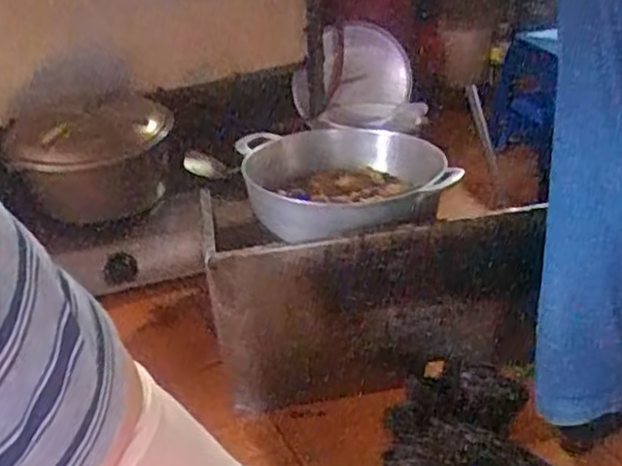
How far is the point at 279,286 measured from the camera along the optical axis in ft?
3.40

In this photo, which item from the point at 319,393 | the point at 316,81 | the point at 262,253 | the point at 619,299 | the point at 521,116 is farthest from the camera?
the point at 316,81

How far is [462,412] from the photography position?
41.37 inches

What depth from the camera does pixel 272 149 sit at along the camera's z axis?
131.8cm

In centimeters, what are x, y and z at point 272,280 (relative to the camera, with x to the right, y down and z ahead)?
(-5.6, 6.9, 103.2)

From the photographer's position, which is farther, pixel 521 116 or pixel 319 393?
pixel 521 116

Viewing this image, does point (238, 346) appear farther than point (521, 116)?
No

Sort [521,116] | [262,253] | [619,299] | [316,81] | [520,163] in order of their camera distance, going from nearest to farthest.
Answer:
[619,299]
[262,253]
[521,116]
[520,163]
[316,81]

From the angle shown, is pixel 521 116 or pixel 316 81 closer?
pixel 521 116

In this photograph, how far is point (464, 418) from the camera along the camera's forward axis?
1042 millimetres

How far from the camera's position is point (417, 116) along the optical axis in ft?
6.45

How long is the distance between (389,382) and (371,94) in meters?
1.26

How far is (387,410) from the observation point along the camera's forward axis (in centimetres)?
107.0

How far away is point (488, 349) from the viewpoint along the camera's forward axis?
109.1cm

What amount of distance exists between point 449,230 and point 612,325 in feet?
0.84

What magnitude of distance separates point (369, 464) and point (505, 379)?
270 millimetres

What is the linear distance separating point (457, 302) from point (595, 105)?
1.373 ft

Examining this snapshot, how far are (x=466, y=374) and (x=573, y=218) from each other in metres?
0.38

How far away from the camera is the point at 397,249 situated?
3.395 feet

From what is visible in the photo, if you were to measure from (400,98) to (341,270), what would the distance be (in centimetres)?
117.7

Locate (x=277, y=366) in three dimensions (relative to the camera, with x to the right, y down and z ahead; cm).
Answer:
(-5.3, 21.2, 111.5)

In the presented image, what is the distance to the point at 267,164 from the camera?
1.34 m

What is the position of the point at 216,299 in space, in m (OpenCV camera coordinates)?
(-0.139, 0.098, 1.041)
